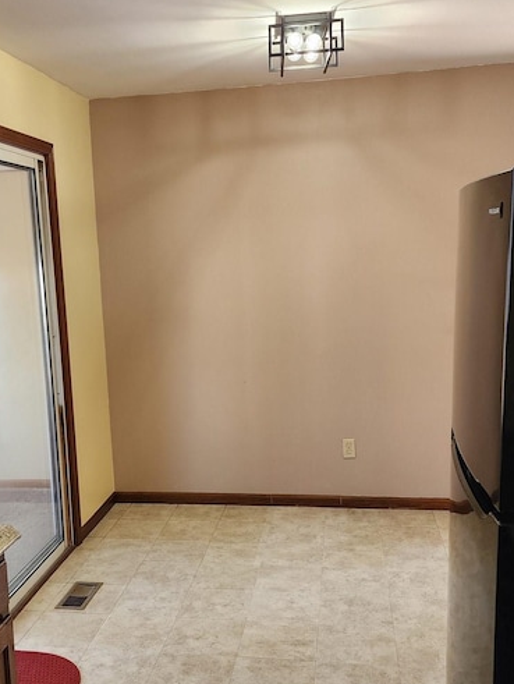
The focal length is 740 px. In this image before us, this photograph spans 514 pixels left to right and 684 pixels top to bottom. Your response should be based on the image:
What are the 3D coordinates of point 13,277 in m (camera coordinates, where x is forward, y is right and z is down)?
(3.40, -1.15, -0.30)

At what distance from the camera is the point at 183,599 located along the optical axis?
334cm

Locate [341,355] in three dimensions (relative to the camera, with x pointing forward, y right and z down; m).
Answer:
(4.41, 0.49, 0.09)

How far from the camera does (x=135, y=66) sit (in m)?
3.67

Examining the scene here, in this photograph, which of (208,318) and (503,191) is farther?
(208,318)

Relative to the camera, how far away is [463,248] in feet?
5.44

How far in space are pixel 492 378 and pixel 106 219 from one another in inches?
139

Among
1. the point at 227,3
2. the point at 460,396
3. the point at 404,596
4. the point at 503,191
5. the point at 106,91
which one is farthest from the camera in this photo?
the point at 106,91

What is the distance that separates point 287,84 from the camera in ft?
14.0

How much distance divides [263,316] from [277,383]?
1.35ft

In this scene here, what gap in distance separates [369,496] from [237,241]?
173 cm

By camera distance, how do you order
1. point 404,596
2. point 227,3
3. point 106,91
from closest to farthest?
point 227,3 < point 404,596 < point 106,91

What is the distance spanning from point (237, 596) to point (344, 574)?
0.58m

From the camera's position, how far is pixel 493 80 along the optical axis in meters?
4.17

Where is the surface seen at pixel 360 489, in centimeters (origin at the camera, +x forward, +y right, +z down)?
(451, 62, 91)

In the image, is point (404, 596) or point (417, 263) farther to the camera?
point (417, 263)

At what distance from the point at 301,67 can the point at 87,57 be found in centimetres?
99

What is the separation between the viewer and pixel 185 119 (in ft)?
14.3

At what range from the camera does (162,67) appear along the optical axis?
3.73m

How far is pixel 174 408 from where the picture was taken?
14.9 feet

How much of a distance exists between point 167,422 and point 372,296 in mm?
1451

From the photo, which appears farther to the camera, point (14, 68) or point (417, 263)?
point (417, 263)

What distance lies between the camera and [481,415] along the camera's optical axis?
1.38m
